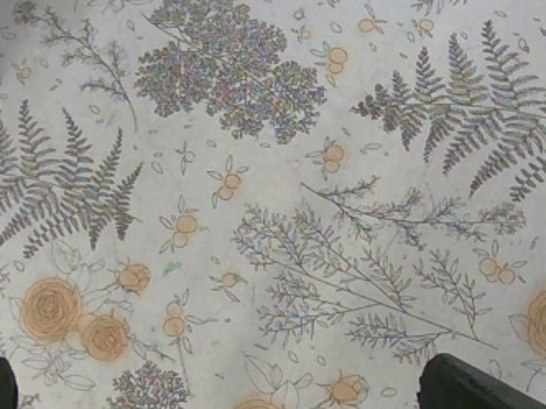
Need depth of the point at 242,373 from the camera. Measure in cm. Its depth is about 39.1 cm.
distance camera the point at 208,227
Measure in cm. Around 41.8 cm.
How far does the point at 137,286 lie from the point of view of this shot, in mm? The camera is 415 mm from the point at 137,286.
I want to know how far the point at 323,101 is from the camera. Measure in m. 0.427 m or so.
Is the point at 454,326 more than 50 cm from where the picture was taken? No.
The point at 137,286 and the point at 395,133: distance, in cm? 17.3 cm
